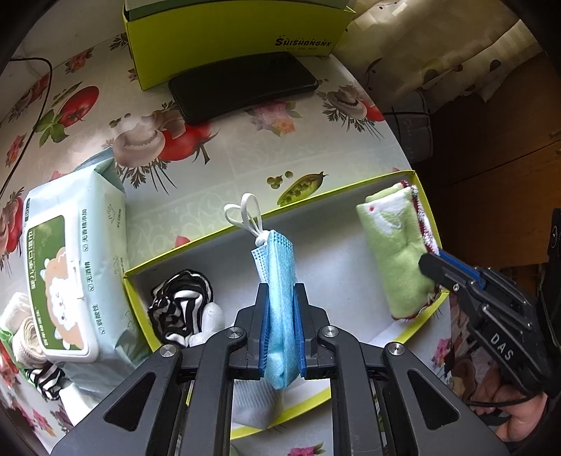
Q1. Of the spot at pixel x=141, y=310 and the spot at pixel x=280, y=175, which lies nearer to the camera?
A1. the spot at pixel x=141, y=310

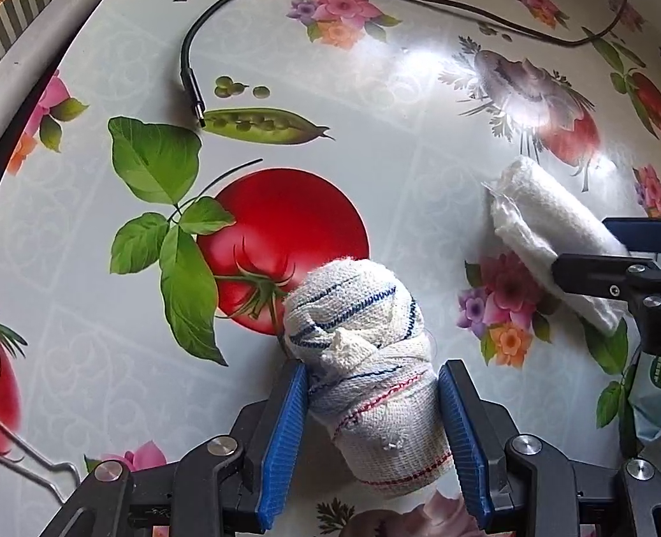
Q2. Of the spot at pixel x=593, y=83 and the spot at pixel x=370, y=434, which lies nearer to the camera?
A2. the spot at pixel x=370, y=434

